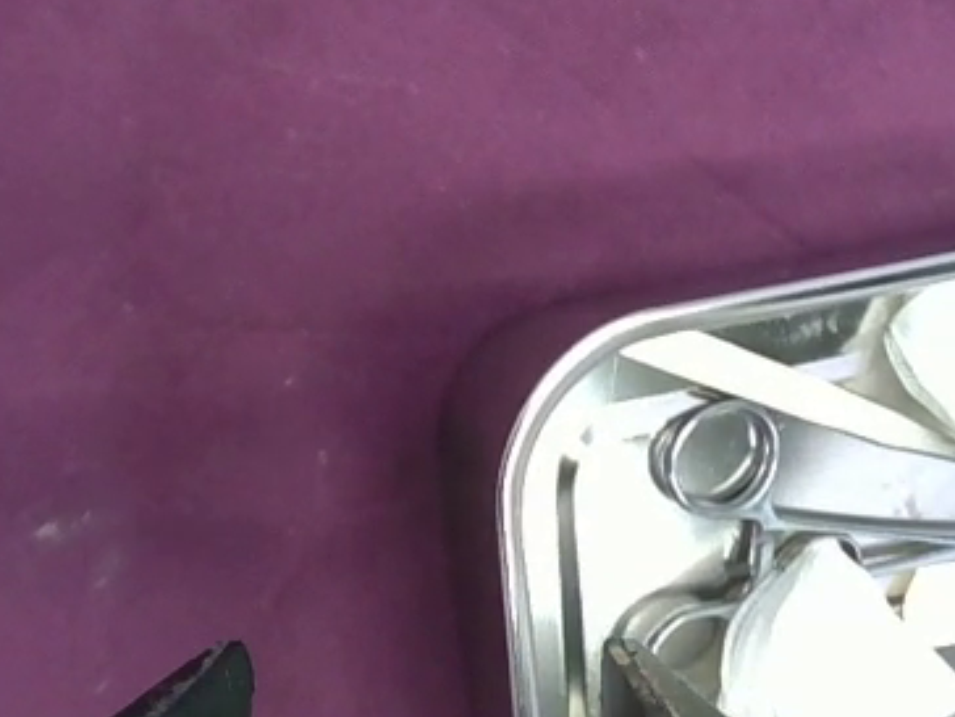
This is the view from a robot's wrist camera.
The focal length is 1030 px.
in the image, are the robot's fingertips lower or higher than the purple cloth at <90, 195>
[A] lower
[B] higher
A
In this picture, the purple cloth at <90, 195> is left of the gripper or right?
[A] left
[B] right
A
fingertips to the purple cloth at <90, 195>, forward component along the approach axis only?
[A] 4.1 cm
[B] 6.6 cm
B
